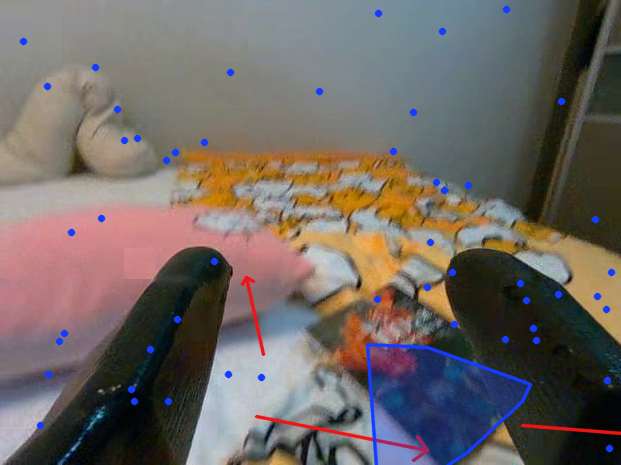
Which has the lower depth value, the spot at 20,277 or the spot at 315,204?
The spot at 20,277
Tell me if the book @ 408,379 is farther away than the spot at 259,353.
No
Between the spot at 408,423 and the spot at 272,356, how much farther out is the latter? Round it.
10cm
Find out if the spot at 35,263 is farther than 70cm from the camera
No
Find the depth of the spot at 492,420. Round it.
34cm
